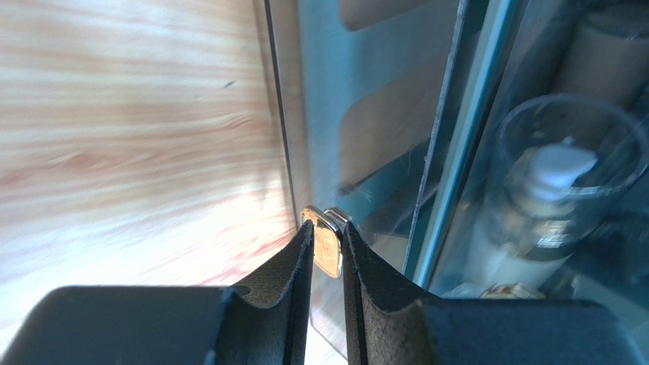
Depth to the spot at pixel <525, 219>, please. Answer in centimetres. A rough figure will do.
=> In this image, the depth of the spot at pixel <525, 219> is roughly 11 centimeters.
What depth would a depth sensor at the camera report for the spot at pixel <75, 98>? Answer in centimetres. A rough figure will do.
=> The range from the camera to the spot at pixel <75, 98> is 9 centimeters.
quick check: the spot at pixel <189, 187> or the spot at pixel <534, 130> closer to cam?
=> Of the spot at pixel <189, 187> and the spot at pixel <534, 130>, the lower depth value goes to the spot at pixel <534, 130>.
